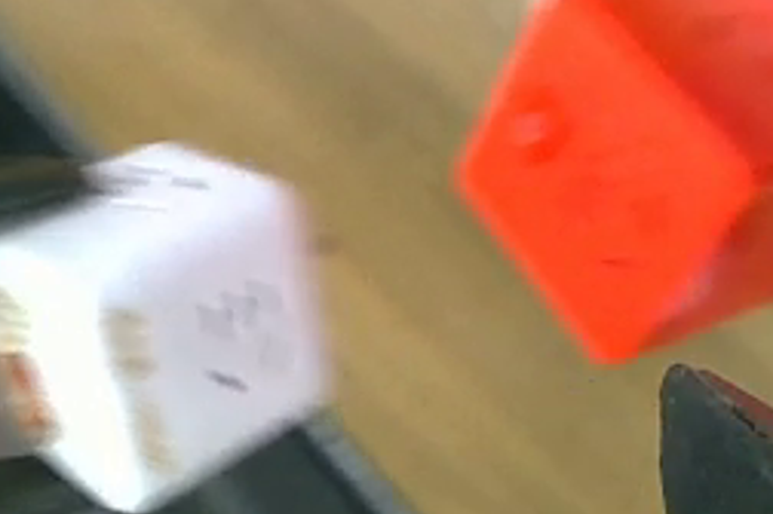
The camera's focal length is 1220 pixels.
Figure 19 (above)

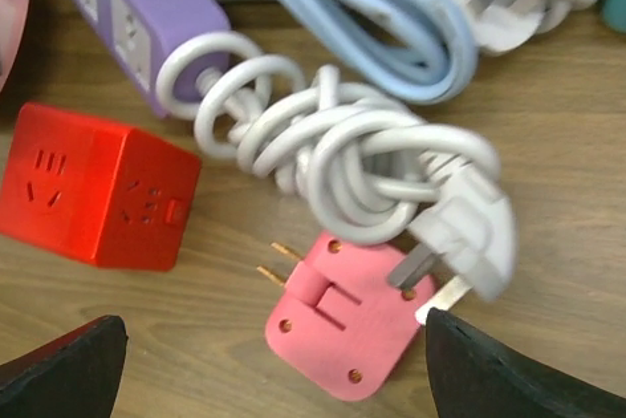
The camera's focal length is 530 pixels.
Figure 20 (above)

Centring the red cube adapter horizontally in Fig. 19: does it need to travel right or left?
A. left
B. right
A
